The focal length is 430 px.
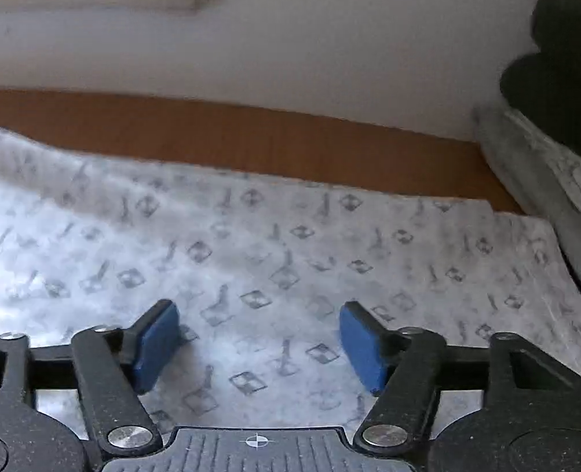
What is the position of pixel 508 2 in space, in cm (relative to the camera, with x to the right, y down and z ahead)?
(16.2, -16.6, 25.2)

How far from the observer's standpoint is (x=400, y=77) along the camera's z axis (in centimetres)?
28.6

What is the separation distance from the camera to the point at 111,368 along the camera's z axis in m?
0.07

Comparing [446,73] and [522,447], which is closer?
[522,447]

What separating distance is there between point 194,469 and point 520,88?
0.32 m

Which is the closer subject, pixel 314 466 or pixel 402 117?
pixel 314 466

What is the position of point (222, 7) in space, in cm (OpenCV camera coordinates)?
(-4.4, -15.1, 25.5)

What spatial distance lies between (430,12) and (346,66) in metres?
0.07

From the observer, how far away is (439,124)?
30.8 centimetres

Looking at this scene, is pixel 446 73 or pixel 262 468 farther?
pixel 446 73

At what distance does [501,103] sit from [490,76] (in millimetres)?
25

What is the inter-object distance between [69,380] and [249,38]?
250mm

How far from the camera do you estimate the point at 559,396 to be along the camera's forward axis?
0.202 feet

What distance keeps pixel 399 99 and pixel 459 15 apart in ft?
0.26

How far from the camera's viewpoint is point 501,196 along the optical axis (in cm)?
27.9

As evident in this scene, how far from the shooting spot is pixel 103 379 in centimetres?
7.2

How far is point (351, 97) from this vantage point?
29.5cm

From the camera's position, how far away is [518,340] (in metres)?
0.09

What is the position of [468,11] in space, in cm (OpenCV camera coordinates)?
(12.9, -15.6, 25.8)

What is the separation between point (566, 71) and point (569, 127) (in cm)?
4.0

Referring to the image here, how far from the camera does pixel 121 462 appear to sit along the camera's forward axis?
50 millimetres
